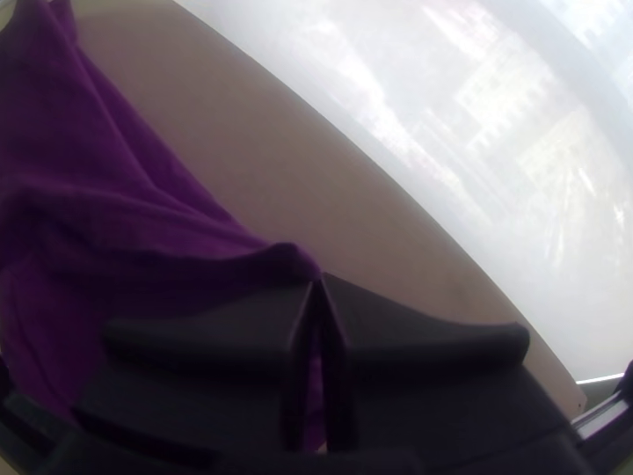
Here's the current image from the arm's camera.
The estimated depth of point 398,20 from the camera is 34.7 centimetres.
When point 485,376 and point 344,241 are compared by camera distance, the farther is point 344,241.
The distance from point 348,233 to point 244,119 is 13.3 centimetres.
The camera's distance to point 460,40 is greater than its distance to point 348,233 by 7.5 centimetres.
